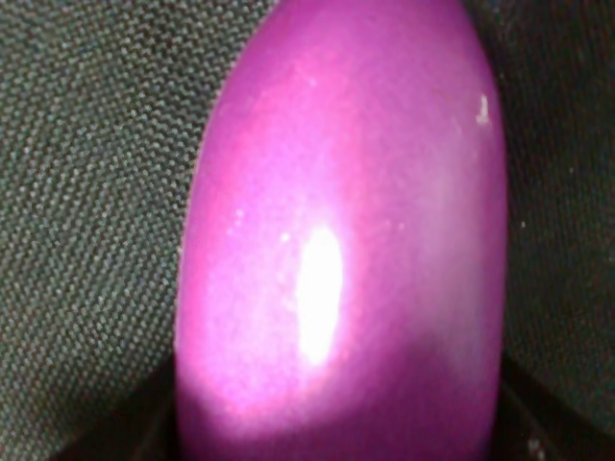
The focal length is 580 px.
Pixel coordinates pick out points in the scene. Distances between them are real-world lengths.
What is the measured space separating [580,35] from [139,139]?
0.082m

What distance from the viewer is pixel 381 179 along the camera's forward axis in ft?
0.230

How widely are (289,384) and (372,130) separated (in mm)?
32

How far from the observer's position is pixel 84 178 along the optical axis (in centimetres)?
11.1

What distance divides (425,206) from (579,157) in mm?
57

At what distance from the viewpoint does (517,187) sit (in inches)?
4.45

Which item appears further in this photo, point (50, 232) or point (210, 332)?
point (50, 232)

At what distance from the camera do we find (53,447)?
126 millimetres

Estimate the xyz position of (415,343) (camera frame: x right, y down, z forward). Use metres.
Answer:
(0.013, 0.014, 0.071)

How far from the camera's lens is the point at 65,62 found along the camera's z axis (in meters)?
0.105

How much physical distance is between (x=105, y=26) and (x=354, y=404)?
0.255ft

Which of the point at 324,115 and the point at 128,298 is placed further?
the point at 128,298

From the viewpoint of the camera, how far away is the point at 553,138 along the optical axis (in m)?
0.111

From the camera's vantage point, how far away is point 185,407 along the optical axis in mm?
79

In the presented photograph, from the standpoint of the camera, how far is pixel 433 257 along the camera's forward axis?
72mm

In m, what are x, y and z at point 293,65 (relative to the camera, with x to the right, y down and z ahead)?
(-0.002, -0.020, 0.074)

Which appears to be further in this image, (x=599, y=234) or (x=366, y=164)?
(x=599, y=234)

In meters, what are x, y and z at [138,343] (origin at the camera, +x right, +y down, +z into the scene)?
(-0.034, 0.024, 0.120)

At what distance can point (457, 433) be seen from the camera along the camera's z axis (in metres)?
0.075

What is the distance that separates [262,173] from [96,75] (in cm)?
5.1
